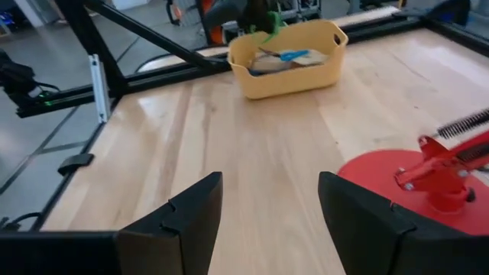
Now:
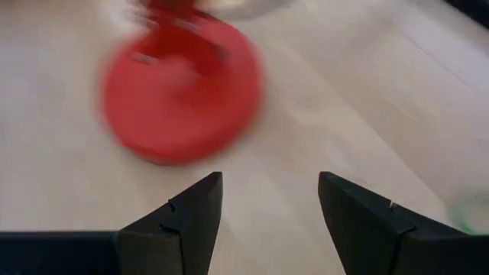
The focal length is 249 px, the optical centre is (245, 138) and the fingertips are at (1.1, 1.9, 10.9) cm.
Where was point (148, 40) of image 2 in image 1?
[420, 175]
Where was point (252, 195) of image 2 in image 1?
out of view
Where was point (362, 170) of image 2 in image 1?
out of view
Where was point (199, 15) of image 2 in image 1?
[480, 170]
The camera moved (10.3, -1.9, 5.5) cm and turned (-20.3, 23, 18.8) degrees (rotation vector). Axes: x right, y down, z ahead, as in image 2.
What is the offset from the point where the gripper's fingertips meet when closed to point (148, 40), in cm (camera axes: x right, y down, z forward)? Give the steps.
Match in image 1: (420, 175)
Lens distortion: small
Without the rotation = (420, 175) rotated by (20.3, -23, -18.8) degrees = (292, 51)
Disparity in x = 292 - 148 = 144 px
Pixels from centre = 292 - 245 = 47 px
Depth = (focal length * move right - pixels from centre * move ahead) / disparity = (249 * 10.3 - 47 * 5.5) / 144 = (2564.7 - 258.5) / 144 = 2306.2 / 144 = 16.0 cm
Right of the camera = (x - centre x) * depth / focal length = (148 - 245) * 16.0 / 249 = -6.2 cm
Down from the camera = (y - centre y) * depth / focal length = (40 - 138) * 16.0 / 249 = -6.3 cm
From the fingertips = (right, down, depth) - fingertips = (-6.2, -6.3, 16.0) - (1.1, 1.9, 10.9) = (-7.3, -8.2, 5.1) cm
Between the fingers? no
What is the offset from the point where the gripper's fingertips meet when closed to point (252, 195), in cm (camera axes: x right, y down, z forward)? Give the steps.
Match in image 1: out of view, so can't triangulate
Depth: about 19.3 cm
Right of the camera = (x - centre x) * depth / focal length = (252 - 245) * 19.3 / 249 = 0.5 cm
Down from the camera = (y - centre y) * depth / focal length = (195 - 138) * 19.3 / 249 = 4.4 cm
From the fingertips = (right, down, depth) - fingertips = (0.5, 4.4, 19.3) - (1.1, 1.9, 10.9) = (-0.6, 2.5, 8.4) cm
Between the fingers? no
